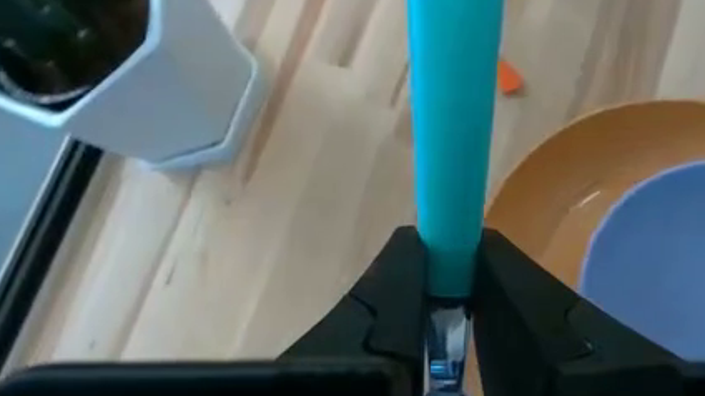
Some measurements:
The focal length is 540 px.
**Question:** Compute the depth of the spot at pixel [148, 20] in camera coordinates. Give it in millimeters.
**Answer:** 330 mm.

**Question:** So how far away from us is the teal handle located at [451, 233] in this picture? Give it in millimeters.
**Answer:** 90 mm.

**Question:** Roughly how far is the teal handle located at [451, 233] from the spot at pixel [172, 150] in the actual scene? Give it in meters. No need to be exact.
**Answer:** 0.36 m.

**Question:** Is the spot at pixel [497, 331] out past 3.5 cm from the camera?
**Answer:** Yes.

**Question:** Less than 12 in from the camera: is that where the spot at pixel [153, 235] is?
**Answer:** No.

